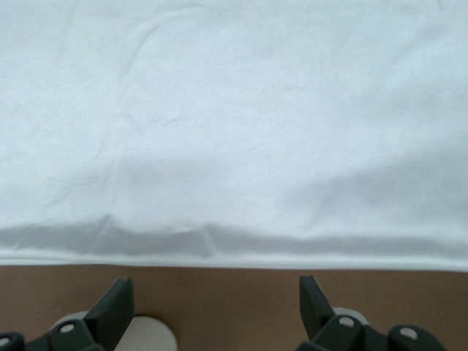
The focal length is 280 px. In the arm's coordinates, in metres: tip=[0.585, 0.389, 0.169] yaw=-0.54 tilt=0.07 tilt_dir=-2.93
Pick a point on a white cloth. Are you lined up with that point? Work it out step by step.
White cloth: at (249, 133)
Where the gripper would land: (232, 204)
Offset right in the image ≈ 0.020 m
Offset up in the image ≈ 0.081 m
Image right, in the arm's axes = (cos(yaw), sin(yaw)) = (cos(-0.54), sin(-0.54)) = (0.858, -0.514)
Image up, in the arm's axes = (-sin(yaw), cos(yaw)) = (0.514, 0.858)
Move = offset right × image right + offset up × image up = 0.020 × (0.858, -0.514) + 0.081 × (0.514, 0.858) = (0.059, 0.059) m
New position = tip + move = (0.585, 0.389) + (0.059, 0.059) = (0.644, 0.448) m
Distance to move = √(0.059² + 0.059²) = 0.083 m
Lined up (within 0.02 m)? 0.083 ≥ 0.02, so no
